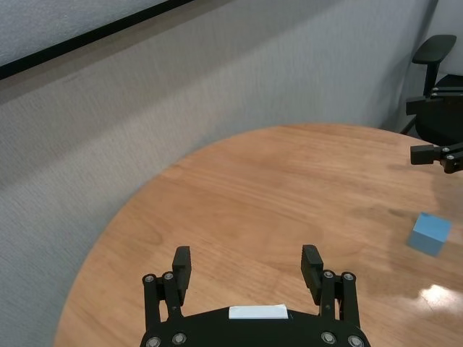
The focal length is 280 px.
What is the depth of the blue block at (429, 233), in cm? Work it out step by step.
Actual size ≈ 4.2 cm
Opposite edges: (422, 251), (436, 217)
Size in pixels = √((436 - 422)² + (251 - 217)²) = 37 px
Depth = focal length · actual size / size in pixels = 280 · 4.2 / 37 = 31.8 cm
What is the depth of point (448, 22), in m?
1.03
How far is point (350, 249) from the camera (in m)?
0.34
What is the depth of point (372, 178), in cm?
40.9
